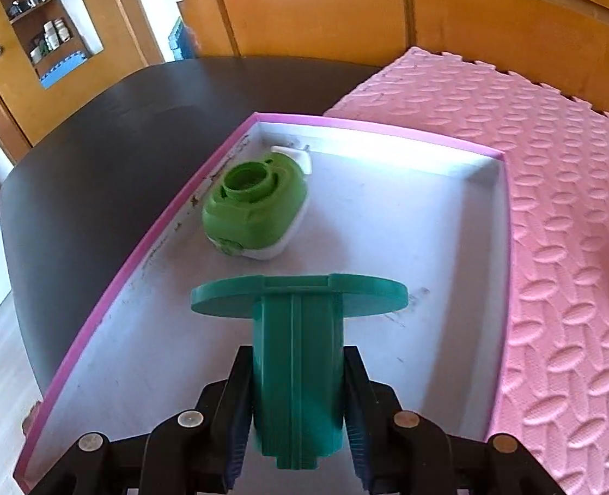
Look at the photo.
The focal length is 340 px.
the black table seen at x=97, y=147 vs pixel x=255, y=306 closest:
Pixel x=255, y=306
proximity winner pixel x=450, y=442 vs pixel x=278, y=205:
Pixel x=450, y=442
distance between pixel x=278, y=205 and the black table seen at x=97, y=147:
17.9 inches
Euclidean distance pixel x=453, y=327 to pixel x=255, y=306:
4.1 inches
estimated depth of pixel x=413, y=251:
7.3 inches
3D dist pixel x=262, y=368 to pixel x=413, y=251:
4.7 inches
